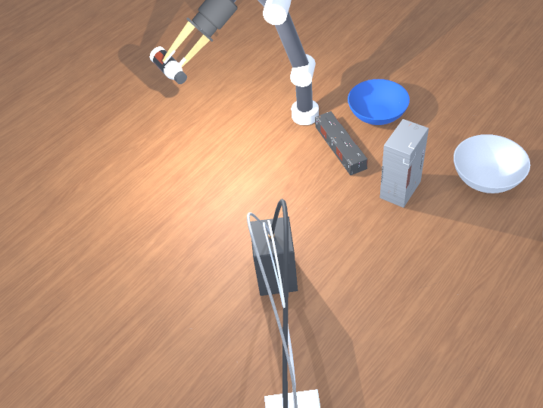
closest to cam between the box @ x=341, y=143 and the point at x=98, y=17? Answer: The box @ x=341, y=143
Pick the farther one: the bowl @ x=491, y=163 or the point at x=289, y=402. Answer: The bowl @ x=491, y=163
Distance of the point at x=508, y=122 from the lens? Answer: Around 1.57 m
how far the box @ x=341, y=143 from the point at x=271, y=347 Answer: Around 0.54 m
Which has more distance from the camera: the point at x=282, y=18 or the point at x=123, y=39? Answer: The point at x=123, y=39
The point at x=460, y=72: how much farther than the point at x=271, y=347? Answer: Around 0.47 m
